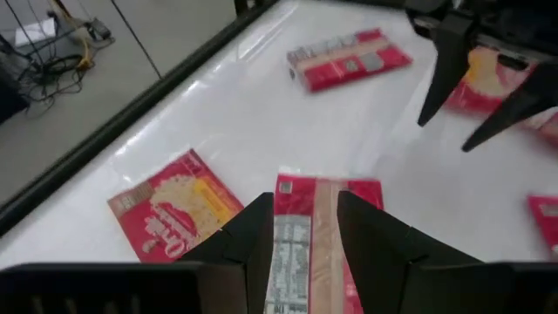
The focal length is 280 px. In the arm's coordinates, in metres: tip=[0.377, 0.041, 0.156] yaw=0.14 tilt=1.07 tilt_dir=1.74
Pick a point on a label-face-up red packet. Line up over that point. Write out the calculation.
Label-face-up red packet: pixel (310, 286)
Going straight down, the gripper lands at: (307, 306)
Gap right in the picture ≈ 0.004 m
Gap up in the picture ≈ 0.014 m
Picture right, in the arm's axes = (cos(yaw), sin(yaw)) = (cos(0.14), sin(0.14)) = (0.990, 0.140)
Picture up, in the arm's axes = (-sin(yaw), cos(yaw)) = (-0.140, 0.990)
Move = gap right × picture right + gap up × picture up = 0.004 × (0.990, 0.140) + 0.014 × (-0.140, 0.990) = (0.002, 0.014) m
Target = tip + move = (0.377, 0.041) + (0.002, 0.014) = (0.379, 0.055) m
Length of the move = √(0.002² + 0.014²) = 0.014 m
Already lined up (within 0.02 m)? 0.014 < 0.02, so yes
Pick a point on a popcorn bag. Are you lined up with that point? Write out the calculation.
Popcorn bag: pixel (171, 212)
Going straight down, the gripper lands at: (307, 306)
Gap right in the picture ≈ -0.128 m
Gap up in the picture ≈ 0.087 m
Picture right, in the arm's axes = (cos(yaw), sin(yaw)) = (cos(0.14), sin(0.14)) = (0.990, 0.140)
Picture up, in the arm's axes = (-sin(yaw), cos(yaw)) = (-0.140, 0.990)
Move = gap right × picture right + gap up × picture up = -0.128 × (0.990, 0.140) + 0.087 × (-0.140, 0.990) = (-0.139, 0.068) m
Target = tip + move = (0.377, 0.041) + (-0.139, 0.068) = (0.238, 0.109) m
Length of the move = √((-0.139)² + 0.068²) = 0.155 m
Lined up (within 0.02 m)? 0.155 ≥ 0.02, so no
